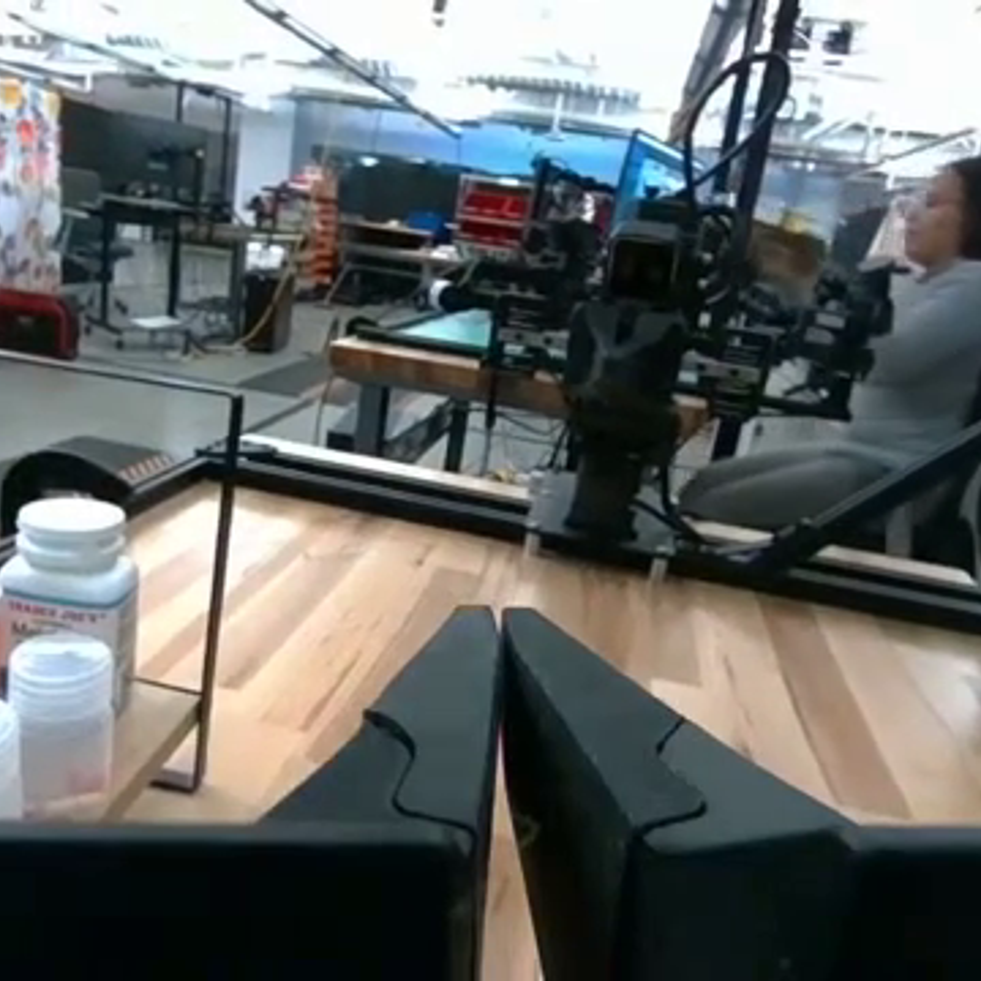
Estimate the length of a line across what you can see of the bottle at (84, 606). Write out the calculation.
Physical span ≈ 4.8 cm
Endpoints: (9, 606), (137, 606)
Span in pixels = 137 - 9 = 128 px
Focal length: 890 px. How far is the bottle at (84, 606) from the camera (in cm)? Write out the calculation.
Distance from the camera = focal length * physical span / span in pixels = 890 * 4.8 / 128 = 33.4 cm
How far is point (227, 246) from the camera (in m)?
5.104
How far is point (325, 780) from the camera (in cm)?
6.4
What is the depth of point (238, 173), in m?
5.195
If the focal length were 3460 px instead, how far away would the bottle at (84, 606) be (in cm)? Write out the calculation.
Distance from the camera = focal length * physical span / span in pixels = 3460 * 4.8 / 128 = 129.8 cm
